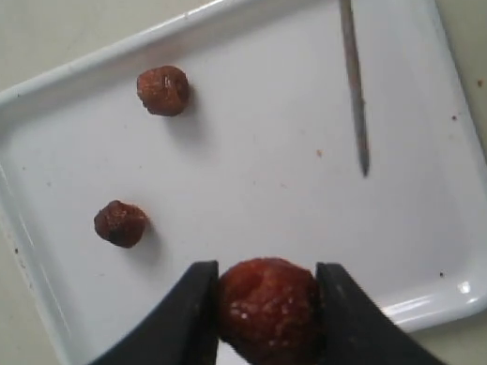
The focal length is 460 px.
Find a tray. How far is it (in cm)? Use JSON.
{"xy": [435, 203], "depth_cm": 23.9}
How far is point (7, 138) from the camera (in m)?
0.266
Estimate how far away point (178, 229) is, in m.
0.260
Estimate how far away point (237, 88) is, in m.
0.245
